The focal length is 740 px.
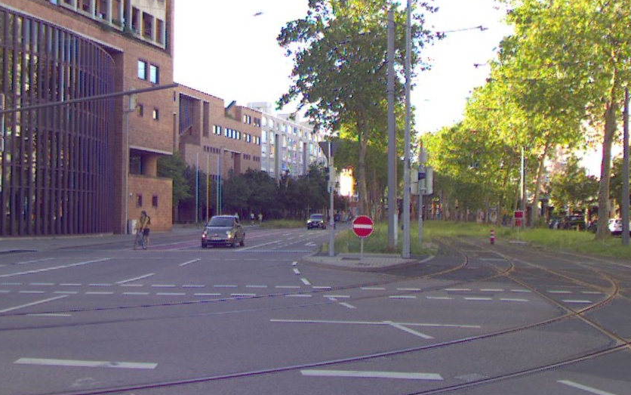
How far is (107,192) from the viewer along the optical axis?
162 feet

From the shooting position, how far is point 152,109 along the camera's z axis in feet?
190

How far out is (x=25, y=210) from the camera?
38.4 m

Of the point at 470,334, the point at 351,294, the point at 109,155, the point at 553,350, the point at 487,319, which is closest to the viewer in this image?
the point at 553,350

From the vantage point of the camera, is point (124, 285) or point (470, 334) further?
point (124, 285)

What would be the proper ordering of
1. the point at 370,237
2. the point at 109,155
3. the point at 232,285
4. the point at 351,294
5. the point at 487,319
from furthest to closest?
the point at 109,155, the point at 370,237, the point at 232,285, the point at 351,294, the point at 487,319

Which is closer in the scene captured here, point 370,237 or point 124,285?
point 124,285

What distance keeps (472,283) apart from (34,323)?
365 inches

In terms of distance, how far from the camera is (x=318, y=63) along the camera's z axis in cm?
4087

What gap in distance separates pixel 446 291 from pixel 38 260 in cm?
1196

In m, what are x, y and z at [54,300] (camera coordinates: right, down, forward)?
(-3.81, 1.45, 10.41)

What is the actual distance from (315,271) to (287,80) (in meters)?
31.4

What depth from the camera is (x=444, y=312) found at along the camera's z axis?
10762mm

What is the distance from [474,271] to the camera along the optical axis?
18121 millimetres

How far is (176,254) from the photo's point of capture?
73.6ft

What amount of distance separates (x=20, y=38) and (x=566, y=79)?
29.7m

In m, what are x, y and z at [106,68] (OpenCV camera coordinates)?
(-14.06, -8.35, 48.68)

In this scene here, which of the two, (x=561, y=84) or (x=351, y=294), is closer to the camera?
(x=351, y=294)

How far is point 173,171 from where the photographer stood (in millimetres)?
74141

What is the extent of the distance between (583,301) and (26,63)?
112 ft

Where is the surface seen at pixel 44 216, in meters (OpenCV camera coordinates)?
(-15.11, 0.99, 39.71)

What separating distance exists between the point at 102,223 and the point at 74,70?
1014 cm

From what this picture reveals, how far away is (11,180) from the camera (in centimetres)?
3738
